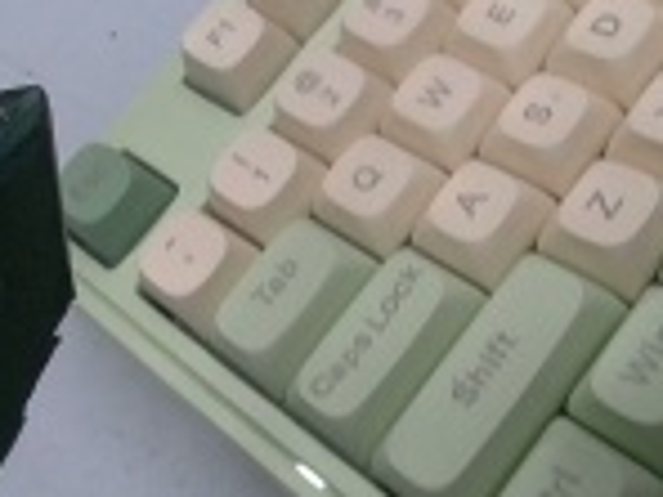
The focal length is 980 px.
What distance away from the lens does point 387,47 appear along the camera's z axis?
17.1 cm

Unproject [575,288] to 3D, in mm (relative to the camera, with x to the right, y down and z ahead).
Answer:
(35, 6, 137)

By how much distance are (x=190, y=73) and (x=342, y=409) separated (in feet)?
0.264

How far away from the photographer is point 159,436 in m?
0.195

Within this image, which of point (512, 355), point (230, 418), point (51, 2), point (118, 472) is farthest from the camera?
point (51, 2)

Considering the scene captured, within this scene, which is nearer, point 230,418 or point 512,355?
point 512,355

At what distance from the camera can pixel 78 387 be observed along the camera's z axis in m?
0.210

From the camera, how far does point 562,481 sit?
0.413ft

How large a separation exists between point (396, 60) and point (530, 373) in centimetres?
6.5

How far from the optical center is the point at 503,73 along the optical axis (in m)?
0.165

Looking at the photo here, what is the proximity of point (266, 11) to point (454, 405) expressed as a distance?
0.091m

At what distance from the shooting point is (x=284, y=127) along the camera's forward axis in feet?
0.575

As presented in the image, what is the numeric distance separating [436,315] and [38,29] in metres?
0.189

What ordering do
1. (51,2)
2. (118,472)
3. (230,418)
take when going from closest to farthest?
(230,418) → (118,472) → (51,2)

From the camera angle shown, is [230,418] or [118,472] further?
[118,472]

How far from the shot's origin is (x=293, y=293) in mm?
157

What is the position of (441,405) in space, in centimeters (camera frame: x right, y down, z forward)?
(1.6, 2.2, 13.8)

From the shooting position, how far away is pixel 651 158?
143mm

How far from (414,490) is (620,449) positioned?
0.028 metres

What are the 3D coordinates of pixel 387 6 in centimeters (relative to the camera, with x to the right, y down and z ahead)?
(1.0, -4.4, 17.5)

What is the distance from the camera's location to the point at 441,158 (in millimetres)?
163

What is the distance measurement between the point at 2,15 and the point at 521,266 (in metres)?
0.215
